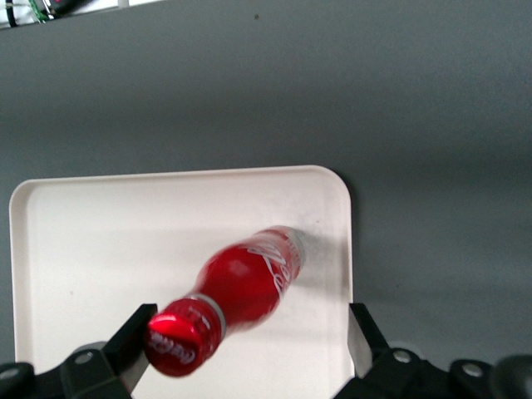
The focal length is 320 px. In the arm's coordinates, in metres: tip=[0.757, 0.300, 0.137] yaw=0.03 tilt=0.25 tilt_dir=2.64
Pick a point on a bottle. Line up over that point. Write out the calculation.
Bottle: at (241, 290)
Going straight down, the gripper lands at: (249, 310)
Error right in the picture ~ -0.003 m
Error up in the picture ~ 0.009 m
Picture right, in the arm's axes = (cos(yaw), sin(yaw)) = (cos(0.03), sin(0.03)) = (1.000, 0.030)
Picture up, in the arm's axes = (-sin(yaw), cos(yaw)) = (-0.030, 1.000)
Move = error right * picture right + error up * picture up = -0.003 * (1.000, 0.030) + 0.009 * (-0.030, 1.000) = (-0.003, 0.009) m
New position = tip + move = (0.757, 0.300) + (-0.003, 0.009) = (0.754, 0.309) m
Distance to move = sqrt((-0.003)**2 + 0.009**2) = 0.009 m
Lined up to begin with (within 0.02 m)? 0.009 < 0.02, so yes
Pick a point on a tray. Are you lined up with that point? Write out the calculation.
Tray: at (99, 242)
Going straight down, the gripper lands at: (249, 310)
Error right in the picture ~ -0.215 m
Error up in the picture ~ 0.009 m
Picture right, in the arm's axes = (cos(yaw), sin(yaw)) = (cos(0.03), sin(0.03)) = (1.000, 0.030)
Picture up, in the arm's axes = (-sin(yaw), cos(yaw)) = (-0.030, 1.000)
Move = error right * picture right + error up * picture up = -0.215 * (1.000, 0.030) + 0.009 * (-0.030, 1.000) = (-0.215, 0.003) m
New position = tip + move = (0.757, 0.300) + (-0.215, 0.003) = (0.542, 0.303) m
Distance to move = sqrt((-0.215)**2 + 0.003**2) = 0.215 m
Lined up (within 0.02 m)? 0.215 >= 0.02, so no
